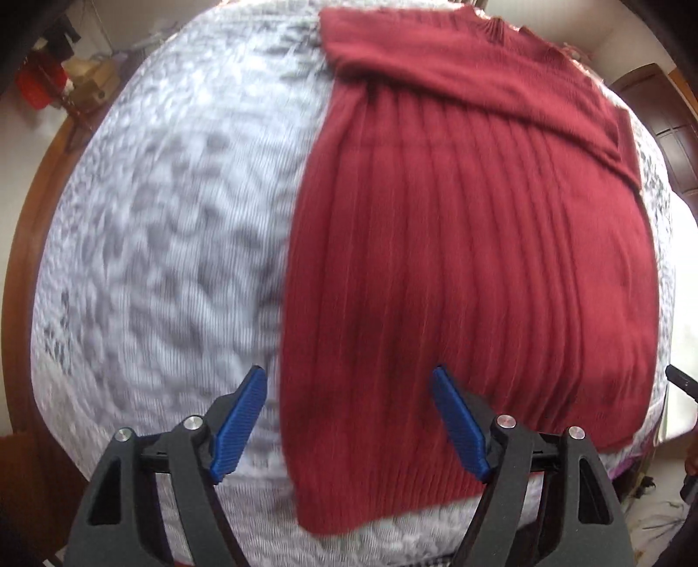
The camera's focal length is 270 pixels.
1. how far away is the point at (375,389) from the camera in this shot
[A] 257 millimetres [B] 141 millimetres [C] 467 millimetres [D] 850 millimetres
B
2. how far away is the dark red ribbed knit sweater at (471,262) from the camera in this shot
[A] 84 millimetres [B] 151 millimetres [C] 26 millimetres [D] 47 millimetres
B
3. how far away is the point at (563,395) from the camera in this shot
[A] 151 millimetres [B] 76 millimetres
A
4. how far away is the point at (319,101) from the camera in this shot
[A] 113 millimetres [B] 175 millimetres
B
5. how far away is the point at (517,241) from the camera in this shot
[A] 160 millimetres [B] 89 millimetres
A
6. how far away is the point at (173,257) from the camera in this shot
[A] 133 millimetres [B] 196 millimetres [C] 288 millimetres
A
